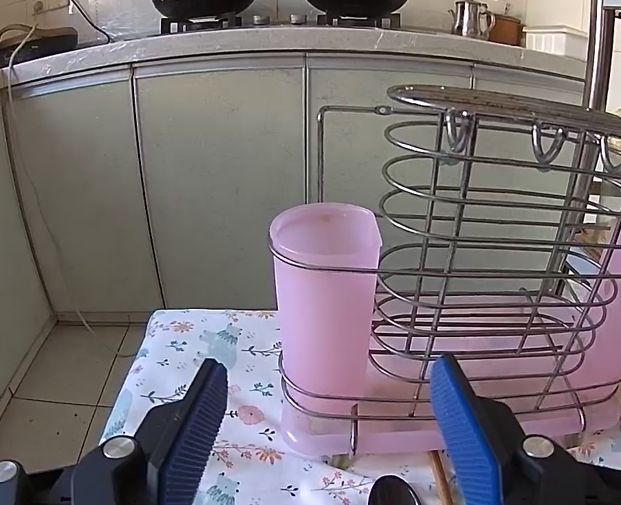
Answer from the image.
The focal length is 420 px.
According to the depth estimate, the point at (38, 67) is 78 cm from the camera.
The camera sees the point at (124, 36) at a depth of 126 cm.
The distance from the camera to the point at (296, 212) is 24 cm.
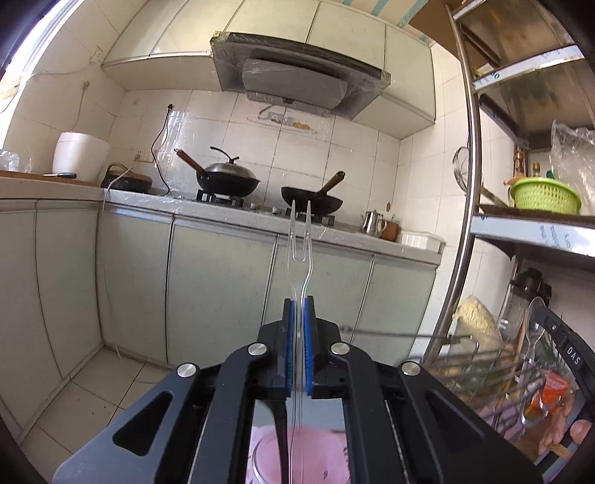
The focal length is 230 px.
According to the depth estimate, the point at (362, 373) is 7 cm from the camera.
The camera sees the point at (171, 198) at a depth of 73 cm.
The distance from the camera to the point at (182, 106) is 115 cm.
